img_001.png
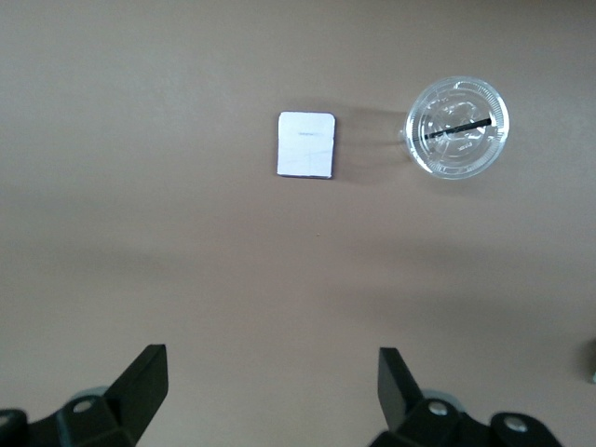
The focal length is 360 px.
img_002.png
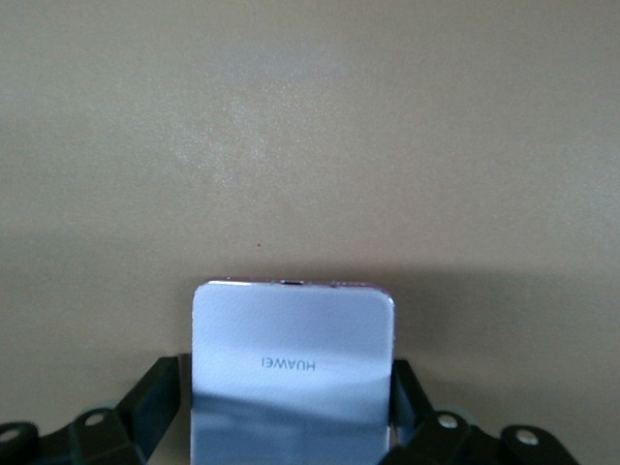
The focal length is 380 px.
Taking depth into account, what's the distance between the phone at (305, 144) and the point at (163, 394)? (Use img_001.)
roughly 40.2 cm
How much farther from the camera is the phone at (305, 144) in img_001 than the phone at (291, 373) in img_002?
36.4 cm
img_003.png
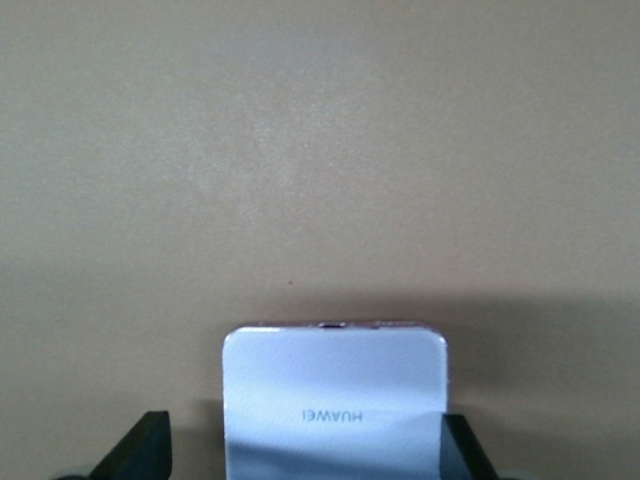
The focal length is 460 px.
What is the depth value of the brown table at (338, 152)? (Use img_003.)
roughly 16.5 cm
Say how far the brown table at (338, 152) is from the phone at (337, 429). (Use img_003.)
roughly 9.5 cm
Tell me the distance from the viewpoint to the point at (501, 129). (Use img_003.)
roughly 15.8 cm
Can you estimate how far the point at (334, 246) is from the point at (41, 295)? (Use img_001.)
roughly 47.9 cm
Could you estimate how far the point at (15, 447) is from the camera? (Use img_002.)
roughly 9.5 cm
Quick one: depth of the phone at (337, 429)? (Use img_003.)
roughly 14.8 cm
